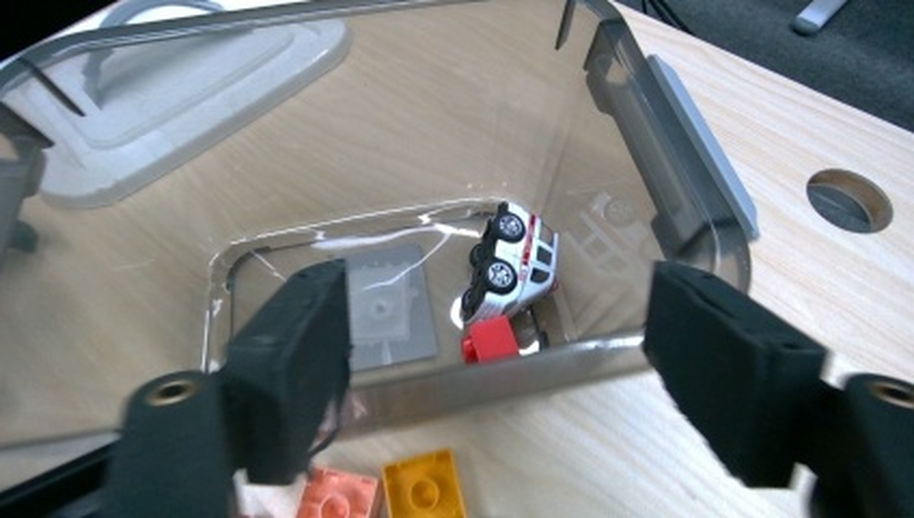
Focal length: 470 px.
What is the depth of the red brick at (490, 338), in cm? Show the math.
True span ~ 2.6 cm
Opposite edges: (461, 346), (513, 333)
Span in the image = sqrt((513 - 461)**2 + (346 - 333)**2) = 54 px
Distance = focal length * true span / span in the image = 470 * 2.6 / 54 = 22.6 cm
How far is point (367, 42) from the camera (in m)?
0.199
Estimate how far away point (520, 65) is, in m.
0.216
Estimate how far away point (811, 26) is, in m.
1.302
